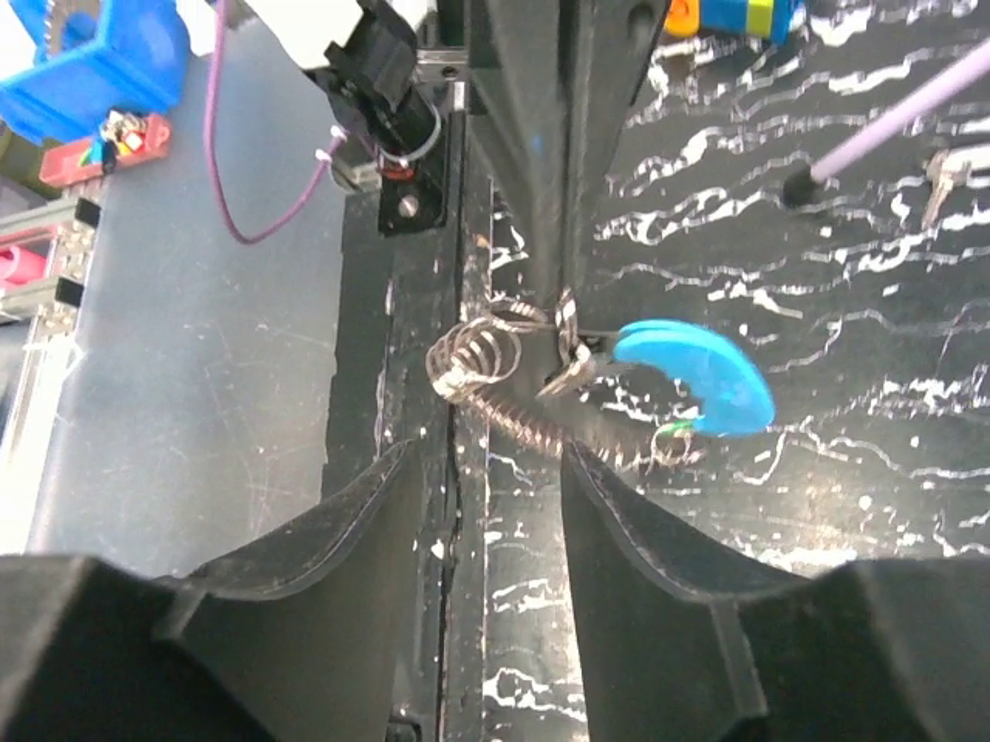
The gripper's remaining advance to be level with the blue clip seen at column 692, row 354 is 1.6 inches.
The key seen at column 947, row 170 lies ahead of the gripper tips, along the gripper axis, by 11.4 inches.
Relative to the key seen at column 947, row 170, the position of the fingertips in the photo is lower.
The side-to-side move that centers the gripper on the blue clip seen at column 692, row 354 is 2.3 inches right.
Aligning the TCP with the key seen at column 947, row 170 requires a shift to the right.
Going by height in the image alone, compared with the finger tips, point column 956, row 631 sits lower.
